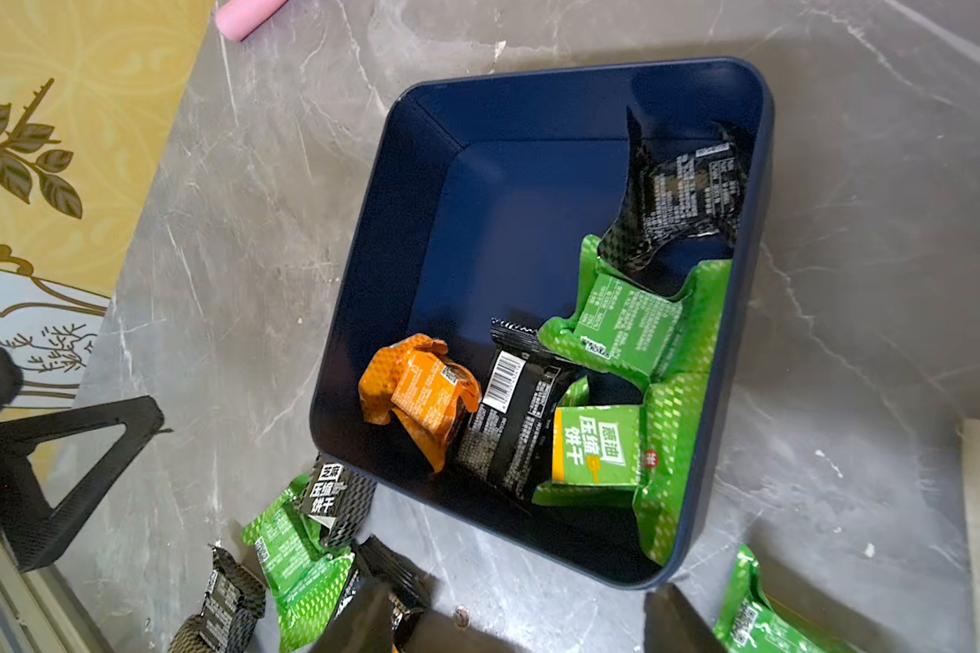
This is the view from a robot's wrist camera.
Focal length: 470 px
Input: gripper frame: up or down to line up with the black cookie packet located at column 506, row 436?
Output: It's down.
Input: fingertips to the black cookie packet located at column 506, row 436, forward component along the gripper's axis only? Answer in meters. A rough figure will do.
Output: 0.13m from the fingertips.
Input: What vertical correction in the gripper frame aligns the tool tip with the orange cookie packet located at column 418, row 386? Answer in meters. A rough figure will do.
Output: You'd move 0.05m down.
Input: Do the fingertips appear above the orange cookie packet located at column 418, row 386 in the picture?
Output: No.
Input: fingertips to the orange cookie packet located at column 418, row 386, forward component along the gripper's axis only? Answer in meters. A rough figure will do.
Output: 0.16m from the fingertips.
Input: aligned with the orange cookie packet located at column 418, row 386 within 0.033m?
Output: no
